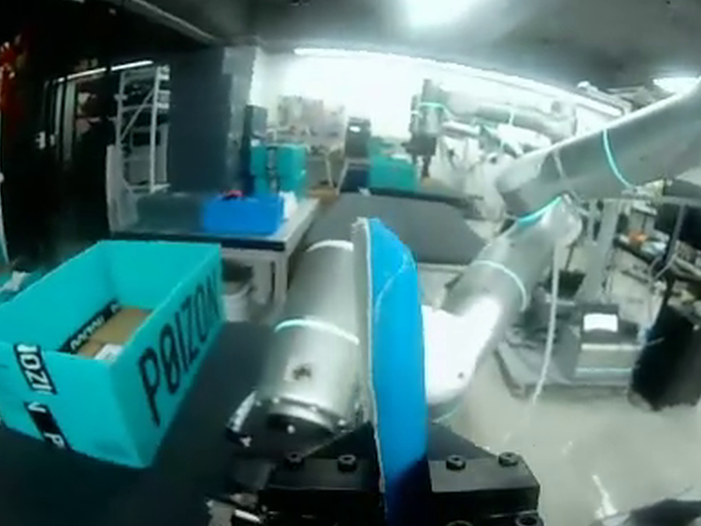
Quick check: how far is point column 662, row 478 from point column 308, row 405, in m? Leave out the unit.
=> 1.79
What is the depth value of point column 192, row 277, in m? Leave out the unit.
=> 0.55
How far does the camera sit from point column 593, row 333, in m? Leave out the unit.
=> 1.61
